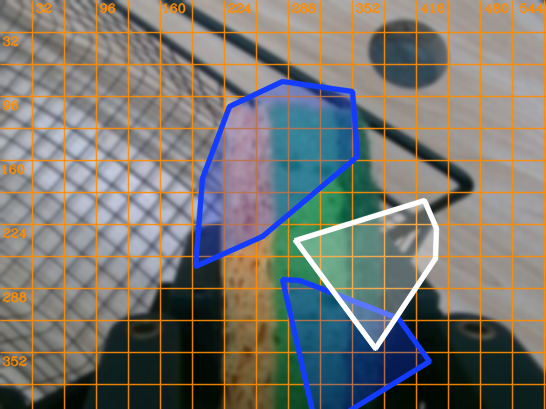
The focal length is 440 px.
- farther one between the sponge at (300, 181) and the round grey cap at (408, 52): the round grey cap
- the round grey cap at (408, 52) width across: 51 millimetres
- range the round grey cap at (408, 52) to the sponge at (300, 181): 240 millimetres
